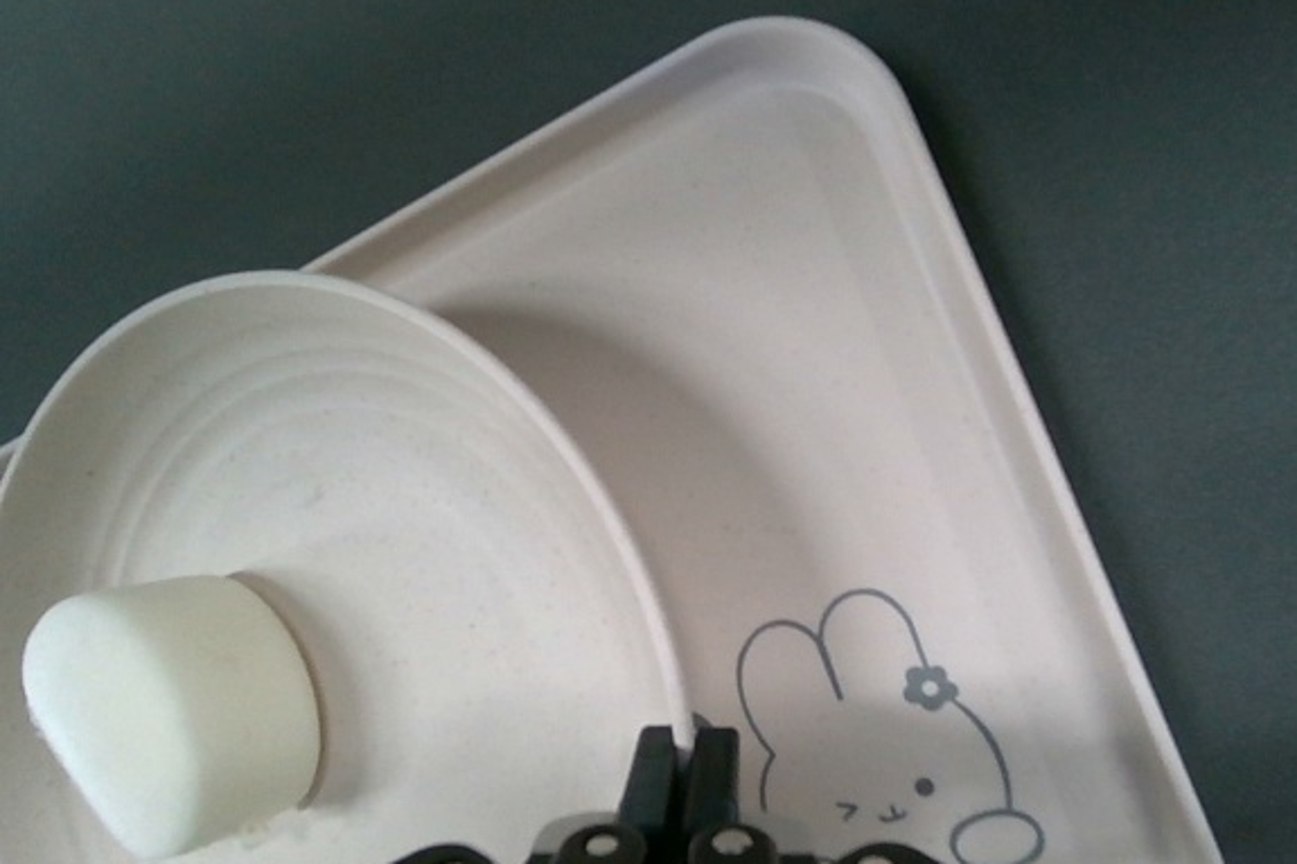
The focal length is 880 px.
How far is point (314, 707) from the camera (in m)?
0.19
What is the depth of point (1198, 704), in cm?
16.5
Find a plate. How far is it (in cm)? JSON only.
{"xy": [431, 526], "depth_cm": 18.3}
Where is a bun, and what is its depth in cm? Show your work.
Position in the image: (170, 709)
Opposite edges: (134, 586), (223, 839)
Size in pixels = √((223 - 134)² + (839 - 586)²) = 268 px
True size ≈ 5.4 cm
Depth = focal length × true size / size in pixels = 880 × 5.4 / 268 = 17.7 cm
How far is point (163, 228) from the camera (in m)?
0.24
